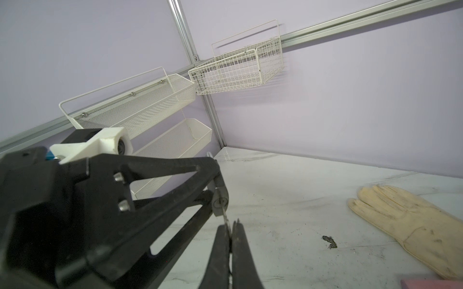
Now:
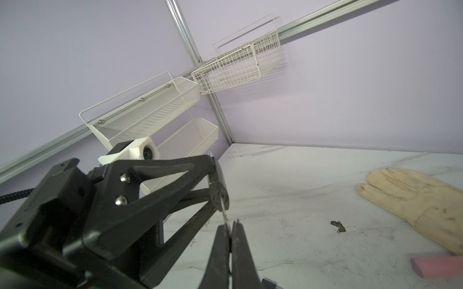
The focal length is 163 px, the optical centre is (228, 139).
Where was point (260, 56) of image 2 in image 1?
[261, 62]
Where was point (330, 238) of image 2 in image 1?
[321, 253]
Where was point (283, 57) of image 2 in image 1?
[283, 65]
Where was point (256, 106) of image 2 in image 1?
[252, 111]
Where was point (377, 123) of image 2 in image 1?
[369, 139]
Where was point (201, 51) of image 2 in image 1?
[199, 49]
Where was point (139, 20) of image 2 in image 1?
[135, 9]
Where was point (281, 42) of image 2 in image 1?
[283, 50]
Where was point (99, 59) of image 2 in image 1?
[87, 46]
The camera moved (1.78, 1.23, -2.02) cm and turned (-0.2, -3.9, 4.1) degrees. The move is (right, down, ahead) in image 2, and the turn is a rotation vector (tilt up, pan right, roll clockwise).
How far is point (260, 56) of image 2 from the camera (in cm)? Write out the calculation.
Same point in image 1: (261, 62)
Lens distortion: small, but non-square pixels can throw off triangulation
Depth ≈ 55.5 cm
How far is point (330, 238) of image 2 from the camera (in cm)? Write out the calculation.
Same point in image 1: (321, 253)
Lens distortion: small, but non-square pixels can throw off triangulation
Depth ≈ 36.3 cm
